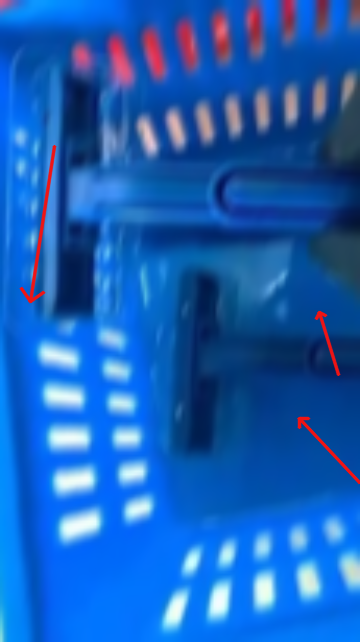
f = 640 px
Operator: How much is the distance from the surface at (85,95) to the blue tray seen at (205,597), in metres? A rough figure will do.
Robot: Approximately 0.10 m
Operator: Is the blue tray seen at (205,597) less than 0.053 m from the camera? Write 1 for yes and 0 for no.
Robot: 0
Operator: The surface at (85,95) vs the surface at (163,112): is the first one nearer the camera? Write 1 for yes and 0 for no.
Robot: 1
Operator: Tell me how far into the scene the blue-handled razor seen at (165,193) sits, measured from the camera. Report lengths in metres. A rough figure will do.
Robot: Approximately 0.11 m
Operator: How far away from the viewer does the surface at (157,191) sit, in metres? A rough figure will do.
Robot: Approximately 0.11 m
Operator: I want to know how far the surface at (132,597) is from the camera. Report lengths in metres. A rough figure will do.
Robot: Approximately 0.13 m
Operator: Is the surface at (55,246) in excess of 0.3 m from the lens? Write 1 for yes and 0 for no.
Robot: 0
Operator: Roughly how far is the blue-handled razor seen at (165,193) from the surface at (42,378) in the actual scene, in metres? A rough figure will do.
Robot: Approximately 0.04 m
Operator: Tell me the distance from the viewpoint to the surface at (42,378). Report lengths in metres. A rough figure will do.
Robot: Approximately 0.13 m
